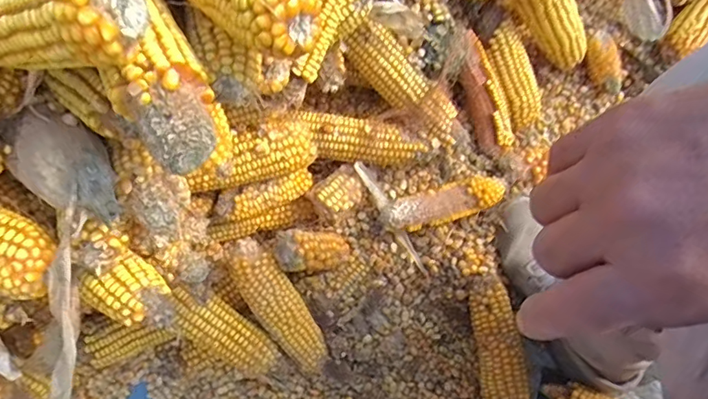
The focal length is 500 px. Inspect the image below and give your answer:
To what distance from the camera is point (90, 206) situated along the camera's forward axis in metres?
0.32

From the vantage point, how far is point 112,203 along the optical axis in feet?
1.06

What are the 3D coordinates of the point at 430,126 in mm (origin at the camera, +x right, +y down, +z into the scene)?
(80, -76, 527)

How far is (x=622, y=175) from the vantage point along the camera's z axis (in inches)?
6.65

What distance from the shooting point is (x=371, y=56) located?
51.6 cm

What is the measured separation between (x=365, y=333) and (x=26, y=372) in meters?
0.32

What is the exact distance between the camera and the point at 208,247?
22.09 inches

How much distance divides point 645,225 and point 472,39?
436 millimetres

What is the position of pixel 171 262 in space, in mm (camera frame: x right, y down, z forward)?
(-158, 55, 436)

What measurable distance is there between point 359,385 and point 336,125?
0.28m

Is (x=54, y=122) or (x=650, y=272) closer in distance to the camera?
(x=650, y=272)

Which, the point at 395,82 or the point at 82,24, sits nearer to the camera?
the point at 82,24

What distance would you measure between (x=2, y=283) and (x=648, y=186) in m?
0.37

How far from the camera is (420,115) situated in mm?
525

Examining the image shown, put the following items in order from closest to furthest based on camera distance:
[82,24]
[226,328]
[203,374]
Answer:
[82,24]
[226,328]
[203,374]

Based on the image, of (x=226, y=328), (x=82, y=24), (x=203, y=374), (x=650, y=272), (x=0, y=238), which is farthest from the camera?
(x=203, y=374)

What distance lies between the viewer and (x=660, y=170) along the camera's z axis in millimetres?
162

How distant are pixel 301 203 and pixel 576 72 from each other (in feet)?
1.29

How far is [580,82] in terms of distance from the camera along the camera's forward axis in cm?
64.8

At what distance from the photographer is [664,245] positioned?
15.6 cm

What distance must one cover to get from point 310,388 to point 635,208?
1.555ft

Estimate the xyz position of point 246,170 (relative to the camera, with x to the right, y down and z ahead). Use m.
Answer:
(-0.102, -0.028, 0.480)
